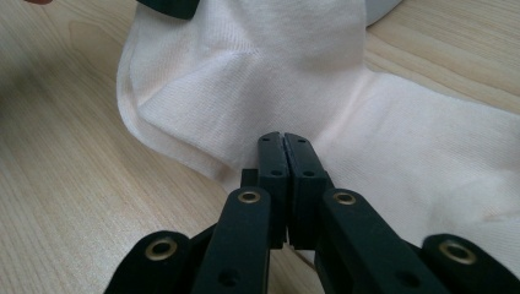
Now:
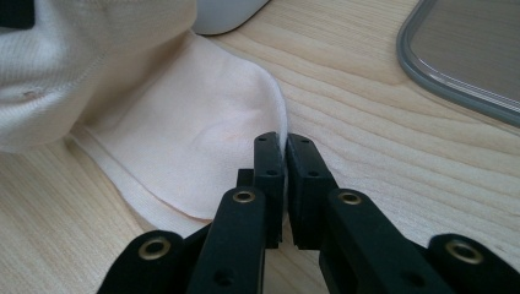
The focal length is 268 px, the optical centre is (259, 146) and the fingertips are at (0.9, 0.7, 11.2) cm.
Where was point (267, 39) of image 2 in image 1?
[404, 44]
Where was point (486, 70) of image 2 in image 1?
out of view
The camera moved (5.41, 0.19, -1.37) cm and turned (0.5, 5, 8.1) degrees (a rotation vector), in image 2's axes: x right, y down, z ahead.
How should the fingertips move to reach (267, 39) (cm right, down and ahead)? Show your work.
Same point in image 1: (404, 44)
Lens distortion: small
Without the rotation = (404, 44) rotated by (-0.5, -5, -8.1) degrees = (360, 34)
Shift in x = 360 − 267 = 93 px
Pixels from centre = 360 − 259 = 101 px
Depth = (focal length × move right − pixels from centre × move ahead) ÷ shift = (268 × 5.41 − 101 × (-1.37)) ÷ 93 = (1449.88 − (-138.37)) ÷ 93 = 1588.25 ÷ 93 = 17.1 cm
Right of the camera = (x − centre x) × depth ÷ focal length = (267 − 259) × 17.1 ÷ 268 = 0.5 cm
Down from the camera = (y − centre y) × depth ÷ focal length = (39 − 146) × 17.1 ÷ 268 = -6.8 cm
Offset = (right, down, depth) − fingertips = (0.5, -6.8, 17.1) − (0.9, 0.7, 11.2) = (-0.4, -7.5, 5.9) cm
Between the fingers? no
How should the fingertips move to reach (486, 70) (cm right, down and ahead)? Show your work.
Same point in image 1: out of view, so can't triangulate
Depth by eye ≈ 13.8 cm
Right of the camera = (x − centre x) × depth ÷ focal length = (486 − 259) × 13.8 ÷ 268 = 11.7 cm
Down from the camera = (y − centre y) × depth ÷ focal length = (70 − 146) × 13.8 ÷ 268 = -3.9 cm
Offset = (right, down, depth) − fingertips = (11.7, -3.9, 13.8) − (0.9, 0.7, 11.2) = (10.8, -4.6, 2.6) cm
Between the fingers? no
